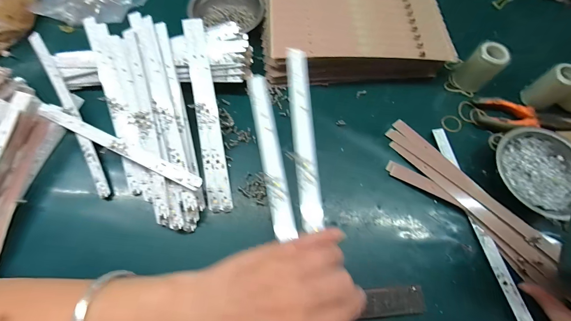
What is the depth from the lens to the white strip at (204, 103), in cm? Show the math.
Edges: (190, 19), (222, 211)
Actual size parallel to the image plane ≈ 27.9 cm
Size in the image = √((222 - 190)² + (211 - 19)²) = 195 px
Focal length ≈ 260 px
Distance = focal length × actual size / size in the image = 260 × 27.9 / 195 = 37.2 cm
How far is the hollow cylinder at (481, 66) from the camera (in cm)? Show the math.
Edges: (459, 88), (503, 45)
Actual size parallel to the image plane ≈ 9.8 cm
Size in the image = √((503 - 459)² + (88 - 45)²) = 62 px
Distance = focal length × actual size / size in the image = 260 × 9.8 / 62 = 41.1 cm
